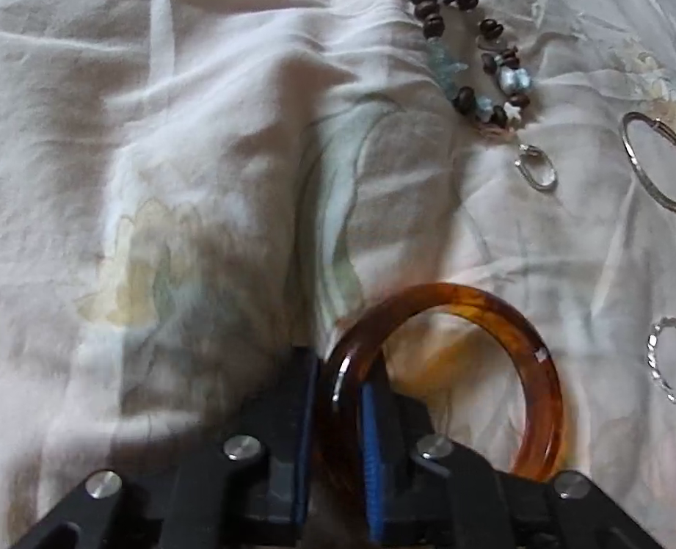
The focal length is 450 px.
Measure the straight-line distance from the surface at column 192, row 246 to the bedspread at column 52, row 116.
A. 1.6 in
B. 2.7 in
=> B
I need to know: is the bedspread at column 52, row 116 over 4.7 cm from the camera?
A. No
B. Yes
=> B
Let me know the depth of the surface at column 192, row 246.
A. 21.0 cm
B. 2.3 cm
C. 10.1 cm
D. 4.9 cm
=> C
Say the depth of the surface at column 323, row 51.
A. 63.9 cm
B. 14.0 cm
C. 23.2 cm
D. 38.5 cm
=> B
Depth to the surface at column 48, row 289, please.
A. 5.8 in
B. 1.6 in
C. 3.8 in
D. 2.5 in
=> C
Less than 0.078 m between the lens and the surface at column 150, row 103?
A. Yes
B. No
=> B
